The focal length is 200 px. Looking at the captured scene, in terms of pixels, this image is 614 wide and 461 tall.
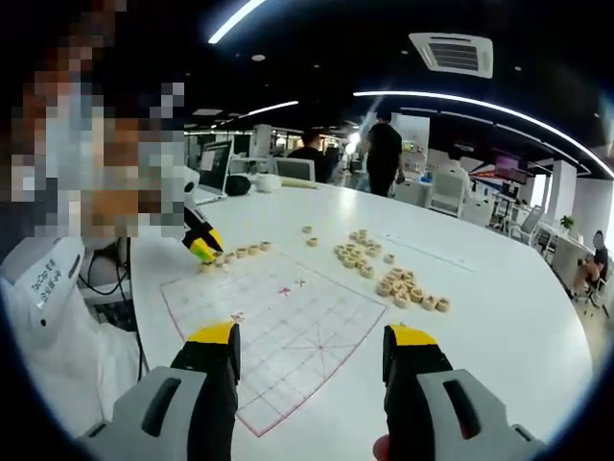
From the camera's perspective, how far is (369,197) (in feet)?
3.460

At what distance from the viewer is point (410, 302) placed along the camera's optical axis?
0.947 ft

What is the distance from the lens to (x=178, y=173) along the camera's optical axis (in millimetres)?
280

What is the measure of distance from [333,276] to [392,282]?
10.7cm

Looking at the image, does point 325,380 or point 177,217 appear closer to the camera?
point 325,380

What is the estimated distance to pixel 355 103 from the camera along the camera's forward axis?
4516 mm

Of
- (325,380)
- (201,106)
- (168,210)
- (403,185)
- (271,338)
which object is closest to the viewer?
(325,380)

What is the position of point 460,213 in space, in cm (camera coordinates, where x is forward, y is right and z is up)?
(201.0, 186.6, 22.7)

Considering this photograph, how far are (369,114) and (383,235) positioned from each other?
17.168 ft

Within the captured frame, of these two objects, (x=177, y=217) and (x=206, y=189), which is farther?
(x=206, y=189)

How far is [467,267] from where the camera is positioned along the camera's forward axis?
0.395 m

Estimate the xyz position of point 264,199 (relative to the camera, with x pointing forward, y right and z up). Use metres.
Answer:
(0.853, -0.204, 0.141)

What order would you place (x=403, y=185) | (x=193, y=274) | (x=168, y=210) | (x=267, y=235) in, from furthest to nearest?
(x=403, y=185)
(x=267, y=235)
(x=193, y=274)
(x=168, y=210)

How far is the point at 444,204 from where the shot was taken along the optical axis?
7.036 ft

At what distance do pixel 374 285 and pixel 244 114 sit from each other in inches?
232.49

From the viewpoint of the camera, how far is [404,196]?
3029 mm

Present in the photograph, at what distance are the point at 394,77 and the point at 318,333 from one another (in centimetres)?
397.0

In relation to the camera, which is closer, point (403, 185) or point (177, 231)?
point (177, 231)

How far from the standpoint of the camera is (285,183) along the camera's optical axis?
47.49 inches

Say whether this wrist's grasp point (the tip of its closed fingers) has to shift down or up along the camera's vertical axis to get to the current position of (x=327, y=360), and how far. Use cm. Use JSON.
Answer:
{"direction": "down", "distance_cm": 8.9}

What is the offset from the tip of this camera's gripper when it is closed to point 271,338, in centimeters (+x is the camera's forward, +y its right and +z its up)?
(9.0, -6.0, -7.4)

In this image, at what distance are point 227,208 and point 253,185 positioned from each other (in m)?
0.496

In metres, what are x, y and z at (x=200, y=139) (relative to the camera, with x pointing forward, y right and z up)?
(4.627, -3.131, 2.590)

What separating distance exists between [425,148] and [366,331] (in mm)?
4198

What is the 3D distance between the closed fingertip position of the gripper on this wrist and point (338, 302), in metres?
0.174

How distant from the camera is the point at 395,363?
0.229ft

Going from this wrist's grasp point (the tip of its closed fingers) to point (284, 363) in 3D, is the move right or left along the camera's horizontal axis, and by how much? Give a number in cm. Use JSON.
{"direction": "left", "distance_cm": 4.1}
